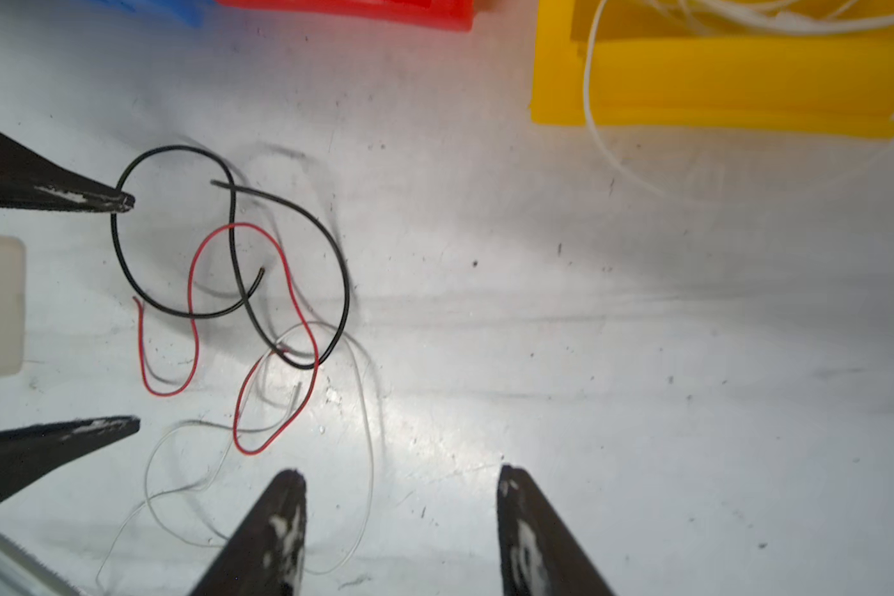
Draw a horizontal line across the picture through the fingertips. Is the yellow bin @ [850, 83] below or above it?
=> above
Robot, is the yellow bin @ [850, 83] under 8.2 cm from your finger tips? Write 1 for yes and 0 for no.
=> 0
